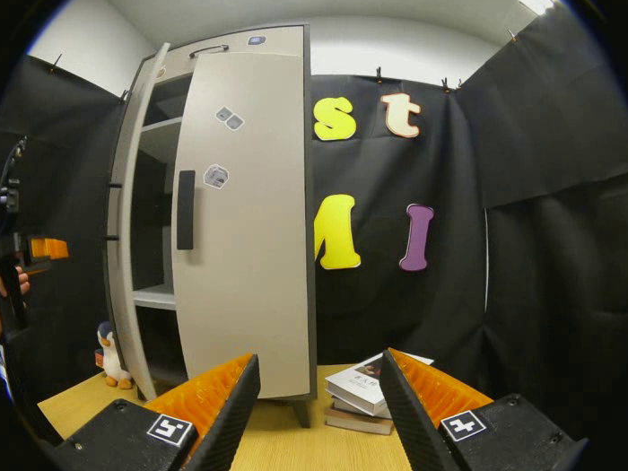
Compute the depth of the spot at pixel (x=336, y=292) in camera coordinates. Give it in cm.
101.1 cm

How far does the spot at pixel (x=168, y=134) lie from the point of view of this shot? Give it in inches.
24.2 in

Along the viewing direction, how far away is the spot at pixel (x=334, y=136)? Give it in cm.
106.0 cm

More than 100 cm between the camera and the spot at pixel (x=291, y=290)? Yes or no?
no

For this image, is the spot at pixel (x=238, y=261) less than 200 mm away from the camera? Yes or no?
no

